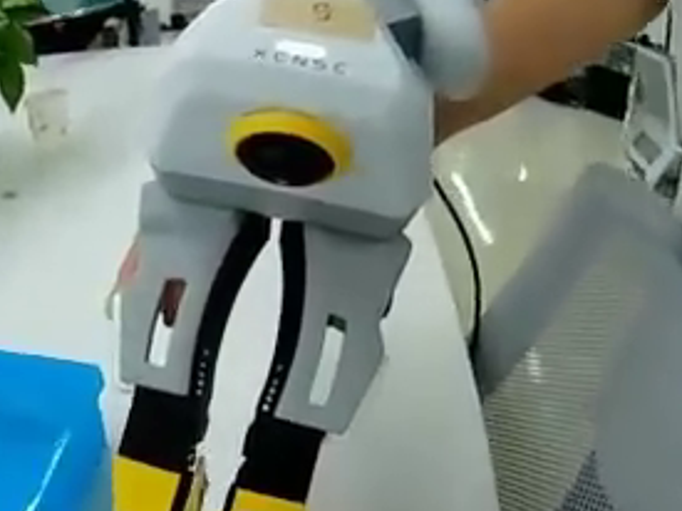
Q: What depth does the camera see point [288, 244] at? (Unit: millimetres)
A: 165 millimetres
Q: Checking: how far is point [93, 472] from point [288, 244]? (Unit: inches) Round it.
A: 7 inches
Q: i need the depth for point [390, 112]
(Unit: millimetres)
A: 106 millimetres
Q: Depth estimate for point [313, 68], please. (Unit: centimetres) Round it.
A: 10 centimetres
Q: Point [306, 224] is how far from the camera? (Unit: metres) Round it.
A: 0.16 metres
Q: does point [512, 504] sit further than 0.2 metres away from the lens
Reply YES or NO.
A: YES
